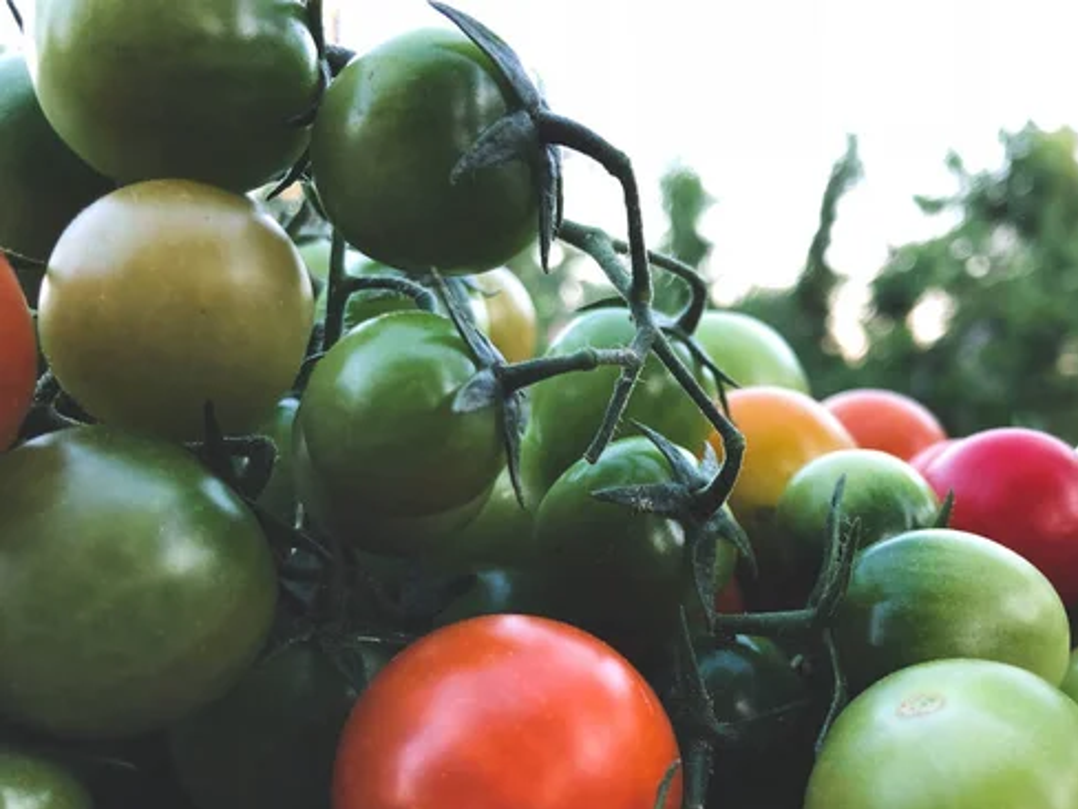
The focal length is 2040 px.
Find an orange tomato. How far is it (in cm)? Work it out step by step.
Position in the image: (886, 421)
Edge pixels: (825, 401), (944, 438)
Size in the image = sqrt((944 - 825)**2 + (438 - 401)**2) = 125 px
Real size ~ 2.2 cm
Distance from the camera = focal length * real size / size in the image = 2040 * 2.2 / 125 = 35.9 cm
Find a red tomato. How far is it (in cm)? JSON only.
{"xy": [498, 783], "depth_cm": 21.2}
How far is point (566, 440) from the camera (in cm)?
25.7
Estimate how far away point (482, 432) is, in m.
0.218
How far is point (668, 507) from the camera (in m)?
0.232
